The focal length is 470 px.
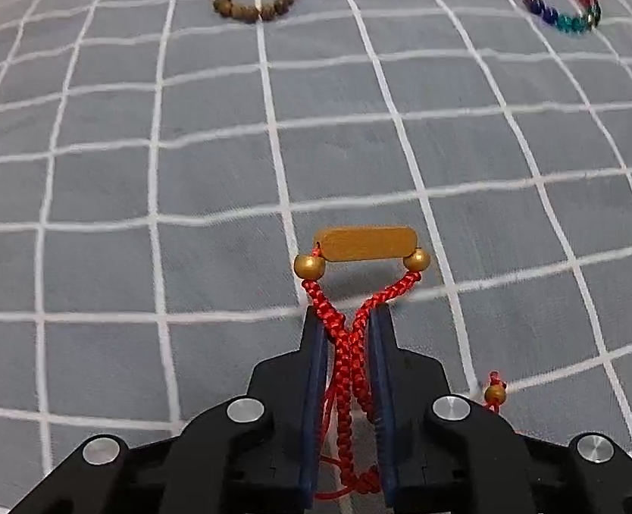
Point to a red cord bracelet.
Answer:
(349, 359)

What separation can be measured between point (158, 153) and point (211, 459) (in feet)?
0.46

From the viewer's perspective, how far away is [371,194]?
16.7 cm

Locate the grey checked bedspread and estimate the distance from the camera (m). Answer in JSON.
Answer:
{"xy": [122, 139], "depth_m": 0.180}

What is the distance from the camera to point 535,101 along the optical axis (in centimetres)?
18.7

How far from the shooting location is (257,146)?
177 mm

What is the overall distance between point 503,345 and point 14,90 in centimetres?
25.4

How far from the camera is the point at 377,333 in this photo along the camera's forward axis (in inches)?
4.00

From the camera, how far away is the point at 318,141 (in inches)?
6.96

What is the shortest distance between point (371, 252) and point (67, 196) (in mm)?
126

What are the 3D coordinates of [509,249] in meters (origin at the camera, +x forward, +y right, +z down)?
(0.157, 0.069, -0.002)

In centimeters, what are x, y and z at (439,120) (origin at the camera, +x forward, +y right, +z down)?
(18.1, 5.0, -5.6)

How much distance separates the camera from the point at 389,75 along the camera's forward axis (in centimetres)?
19.2

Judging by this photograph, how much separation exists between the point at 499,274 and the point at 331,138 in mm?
82

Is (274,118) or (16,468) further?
(274,118)

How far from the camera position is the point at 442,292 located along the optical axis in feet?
0.50

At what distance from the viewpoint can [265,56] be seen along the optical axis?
0.656 feet

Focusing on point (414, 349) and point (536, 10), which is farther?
point (536, 10)
